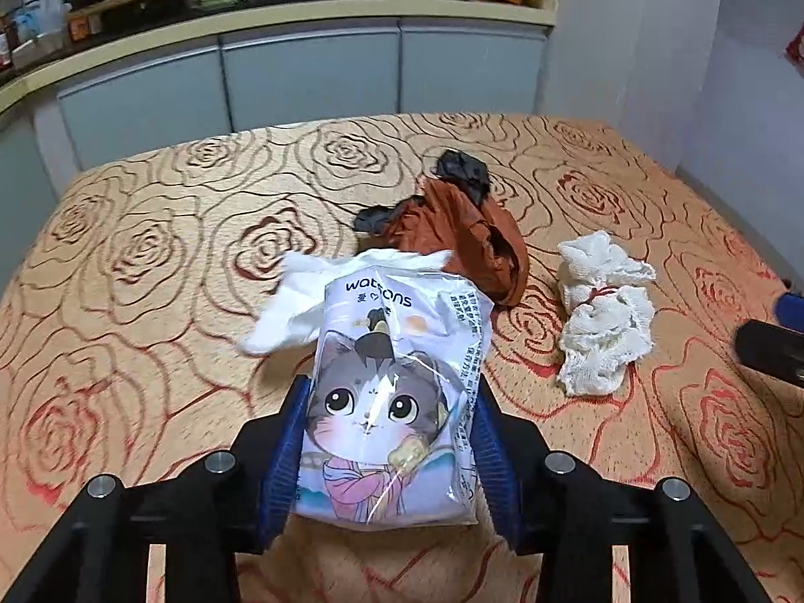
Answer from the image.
Edge to edge, how wide is the plastic cat-print packet at pixel (387, 457)? Use cm.
4.2
Nearer to camera: the cartoon cat at pixel (377, 406), or the rose-patterned cloth at pixel (108, 361)?
cartoon cat
